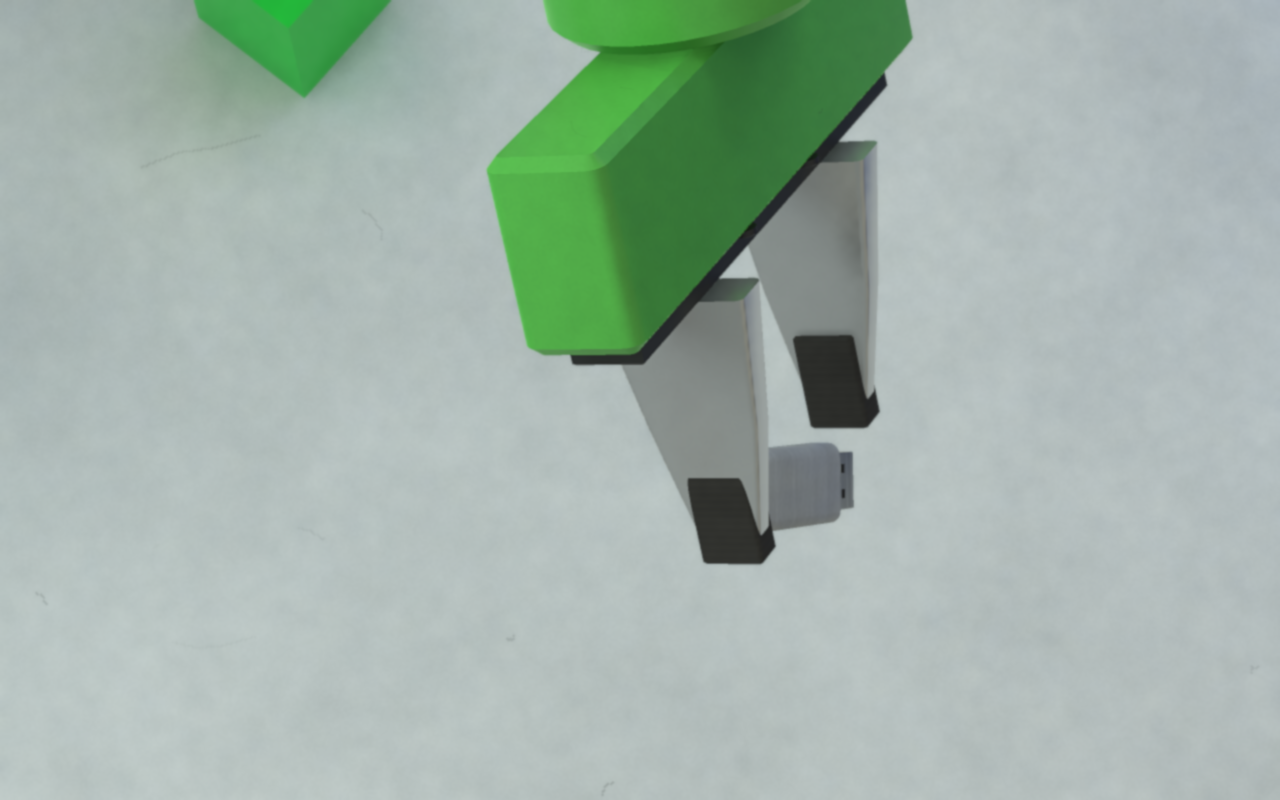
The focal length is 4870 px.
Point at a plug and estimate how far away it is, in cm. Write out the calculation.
Position in the image: (808, 484)
Edges: (809, 443), (811, 525)
Size in the image = sqrt((811 - 809)^2 + (525 - 443)^2) = 82 px
Real size ≈ 1.7 cm
Depth = focal length * real size / size in the image = 4870 * 1.7 / 82 = 101.0 cm
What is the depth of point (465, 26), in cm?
134.2
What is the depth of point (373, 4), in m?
1.334
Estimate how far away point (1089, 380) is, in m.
1.307
